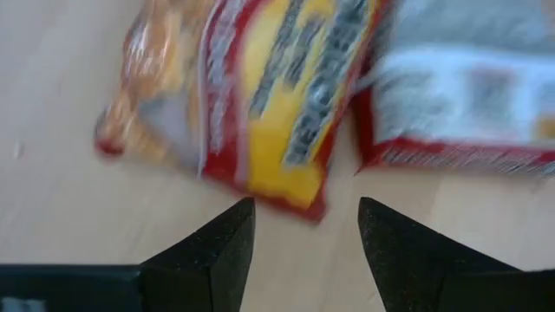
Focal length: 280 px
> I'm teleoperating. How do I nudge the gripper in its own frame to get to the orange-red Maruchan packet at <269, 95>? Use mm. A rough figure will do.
15 millimetres to the left, 39 millimetres up and 28 millimetres forward, gripper frame.
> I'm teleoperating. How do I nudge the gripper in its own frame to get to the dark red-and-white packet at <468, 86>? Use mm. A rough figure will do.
87 millimetres to the right, 41 millimetres up and 51 millimetres forward, gripper frame.
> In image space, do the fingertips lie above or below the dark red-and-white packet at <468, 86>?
The fingertips appear below the dark red-and-white packet at <468, 86> in the photo.
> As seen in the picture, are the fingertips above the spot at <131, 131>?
No.
